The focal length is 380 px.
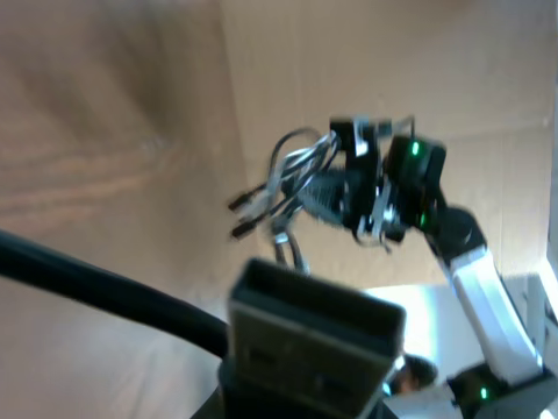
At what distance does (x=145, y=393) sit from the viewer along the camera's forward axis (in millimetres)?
412

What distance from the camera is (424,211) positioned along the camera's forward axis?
47.2 centimetres

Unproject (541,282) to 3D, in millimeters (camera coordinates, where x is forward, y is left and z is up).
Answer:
(3248, -2350, -652)

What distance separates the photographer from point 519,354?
46.7 cm

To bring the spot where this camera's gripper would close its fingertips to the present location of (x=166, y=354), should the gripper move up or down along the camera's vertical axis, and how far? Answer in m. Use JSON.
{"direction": "down", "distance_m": 0.144}

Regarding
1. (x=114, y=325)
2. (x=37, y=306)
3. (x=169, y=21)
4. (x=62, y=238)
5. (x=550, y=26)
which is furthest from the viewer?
(x=550, y=26)

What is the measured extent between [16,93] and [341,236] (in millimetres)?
847

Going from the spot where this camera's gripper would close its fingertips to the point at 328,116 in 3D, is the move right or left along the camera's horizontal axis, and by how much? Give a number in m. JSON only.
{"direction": "right", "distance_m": 0.122}

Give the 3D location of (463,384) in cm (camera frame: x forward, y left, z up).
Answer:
(50.1, -25.2, -24.0)

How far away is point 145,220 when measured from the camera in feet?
1.490

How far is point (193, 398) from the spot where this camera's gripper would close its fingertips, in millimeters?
504

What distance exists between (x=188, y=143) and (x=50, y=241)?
0.347 m

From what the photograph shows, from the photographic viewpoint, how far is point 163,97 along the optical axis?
1.781 ft

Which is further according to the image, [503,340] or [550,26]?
[550,26]

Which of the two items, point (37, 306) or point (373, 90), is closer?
point (37, 306)

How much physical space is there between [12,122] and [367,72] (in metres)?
0.796

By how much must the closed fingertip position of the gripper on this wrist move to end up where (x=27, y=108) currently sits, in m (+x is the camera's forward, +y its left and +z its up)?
(0.198, 0.194, 0.110)

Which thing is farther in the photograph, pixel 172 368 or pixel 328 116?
pixel 328 116

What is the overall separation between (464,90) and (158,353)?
86.5 cm

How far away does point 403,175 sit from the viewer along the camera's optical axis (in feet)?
1.539

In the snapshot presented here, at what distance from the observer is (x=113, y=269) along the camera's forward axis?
1.244ft

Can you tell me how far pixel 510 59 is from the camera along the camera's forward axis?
0.856 meters

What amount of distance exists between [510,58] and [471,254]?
2.129ft

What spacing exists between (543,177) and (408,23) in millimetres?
514

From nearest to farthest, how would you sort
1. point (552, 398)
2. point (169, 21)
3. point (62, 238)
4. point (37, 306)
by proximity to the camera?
point (37, 306) < point (62, 238) < point (552, 398) < point (169, 21)

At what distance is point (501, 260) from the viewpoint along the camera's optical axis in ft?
3.259

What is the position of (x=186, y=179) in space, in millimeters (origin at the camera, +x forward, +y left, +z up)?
(598, 144, 46)
